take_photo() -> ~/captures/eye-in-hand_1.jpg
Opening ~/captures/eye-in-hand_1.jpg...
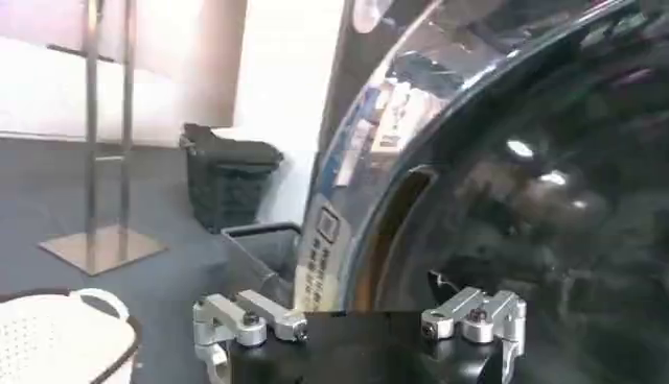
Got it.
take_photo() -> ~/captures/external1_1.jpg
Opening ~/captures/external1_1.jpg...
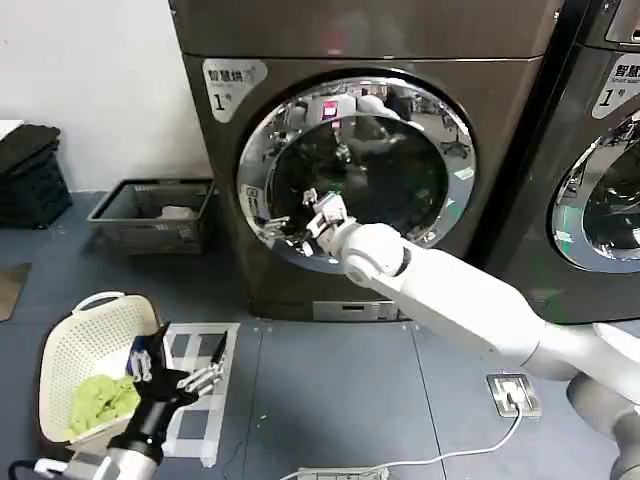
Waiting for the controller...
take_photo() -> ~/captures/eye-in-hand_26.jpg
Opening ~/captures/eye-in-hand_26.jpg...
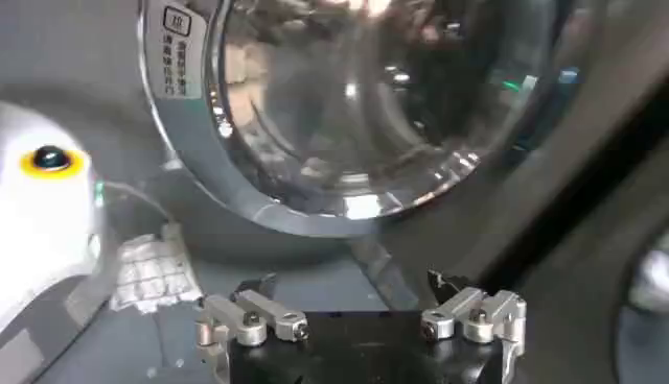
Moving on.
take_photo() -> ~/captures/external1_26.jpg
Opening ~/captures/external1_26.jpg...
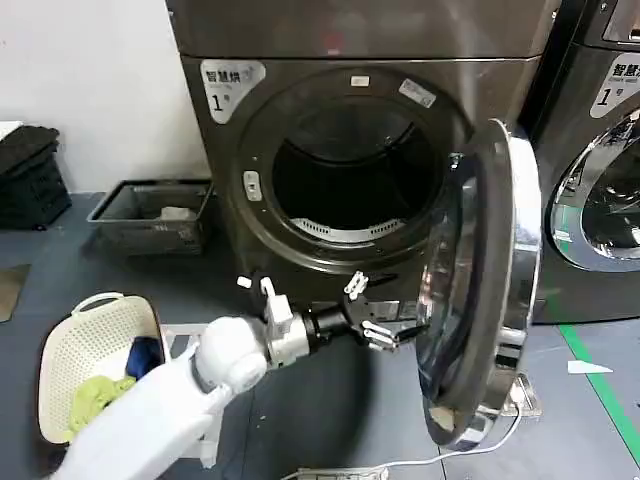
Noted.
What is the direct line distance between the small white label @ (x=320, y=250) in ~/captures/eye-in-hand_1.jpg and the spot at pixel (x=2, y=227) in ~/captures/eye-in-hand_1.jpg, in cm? 158.0 cm
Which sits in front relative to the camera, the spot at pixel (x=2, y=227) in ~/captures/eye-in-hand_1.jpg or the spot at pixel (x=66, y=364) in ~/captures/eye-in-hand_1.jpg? the spot at pixel (x=66, y=364) in ~/captures/eye-in-hand_1.jpg
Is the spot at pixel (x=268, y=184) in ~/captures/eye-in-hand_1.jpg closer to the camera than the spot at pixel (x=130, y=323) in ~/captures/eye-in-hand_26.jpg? no
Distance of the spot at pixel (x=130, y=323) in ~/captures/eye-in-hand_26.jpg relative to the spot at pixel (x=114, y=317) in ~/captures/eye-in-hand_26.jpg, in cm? 2.3 cm
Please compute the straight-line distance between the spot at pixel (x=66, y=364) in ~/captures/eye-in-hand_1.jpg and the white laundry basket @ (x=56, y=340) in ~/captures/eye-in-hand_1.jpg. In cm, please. 4.9 cm
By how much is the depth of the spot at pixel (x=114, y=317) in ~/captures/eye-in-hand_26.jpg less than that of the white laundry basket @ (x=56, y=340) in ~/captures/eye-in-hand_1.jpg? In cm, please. 16.7 cm
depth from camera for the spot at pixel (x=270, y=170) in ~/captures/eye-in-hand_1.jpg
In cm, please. 164.3 cm
